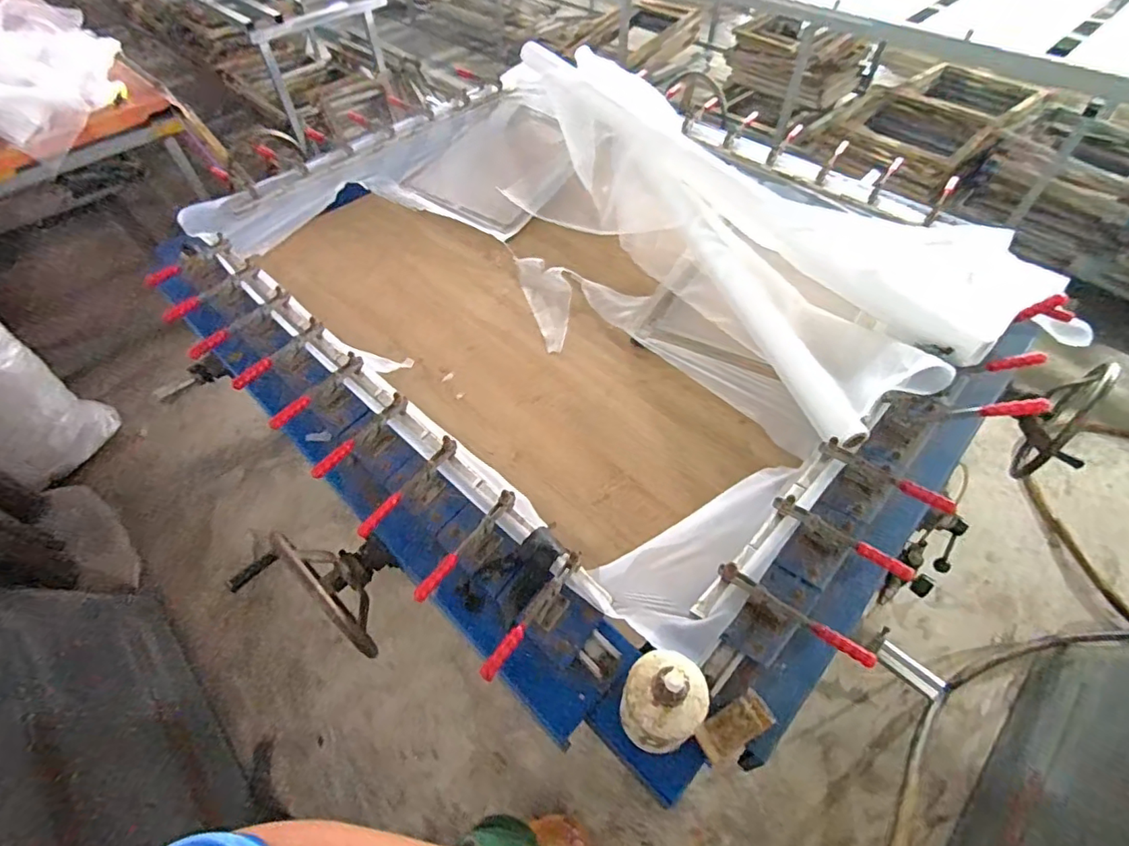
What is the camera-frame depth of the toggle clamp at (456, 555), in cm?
84.5
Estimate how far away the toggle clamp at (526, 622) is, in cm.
78.1
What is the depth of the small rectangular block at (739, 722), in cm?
72.8
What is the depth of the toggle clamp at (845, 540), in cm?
82.3
